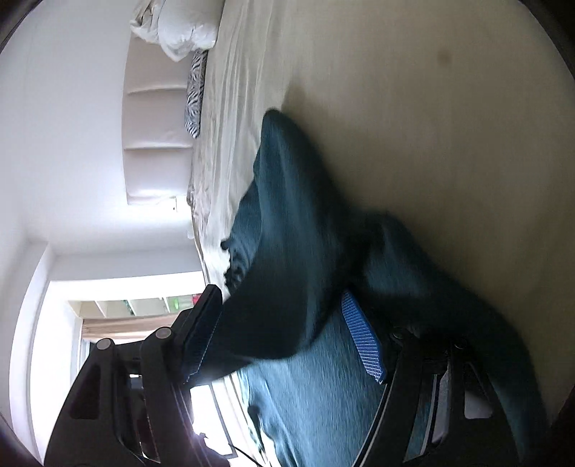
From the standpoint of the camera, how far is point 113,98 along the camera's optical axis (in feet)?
3.803

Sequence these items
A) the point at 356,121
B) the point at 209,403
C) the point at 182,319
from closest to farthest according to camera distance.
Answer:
the point at 182,319 < the point at 356,121 < the point at 209,403

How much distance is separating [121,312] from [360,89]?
3.591 meters

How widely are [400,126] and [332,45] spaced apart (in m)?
0.083

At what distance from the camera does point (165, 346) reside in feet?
0.211

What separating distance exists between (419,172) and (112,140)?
2190mm

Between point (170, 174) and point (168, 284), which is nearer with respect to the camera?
point (170, 174)

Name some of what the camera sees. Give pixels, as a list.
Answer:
- bright window (206, 413)
- sweater (288, 252)

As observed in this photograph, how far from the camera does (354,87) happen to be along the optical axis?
99 millimetres

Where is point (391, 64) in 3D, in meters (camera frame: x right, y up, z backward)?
(0.052, 0.080, -0.073)

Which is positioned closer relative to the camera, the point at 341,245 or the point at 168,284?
the point at 341,245

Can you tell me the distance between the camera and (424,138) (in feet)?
0.229

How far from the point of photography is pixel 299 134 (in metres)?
0.155

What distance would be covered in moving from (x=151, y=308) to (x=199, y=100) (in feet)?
9.266

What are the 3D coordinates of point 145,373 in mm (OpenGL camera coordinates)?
(-43, -44, -51)

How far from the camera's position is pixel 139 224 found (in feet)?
7.088

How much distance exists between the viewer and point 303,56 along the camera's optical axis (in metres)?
0.137

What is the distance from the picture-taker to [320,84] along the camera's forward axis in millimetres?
126
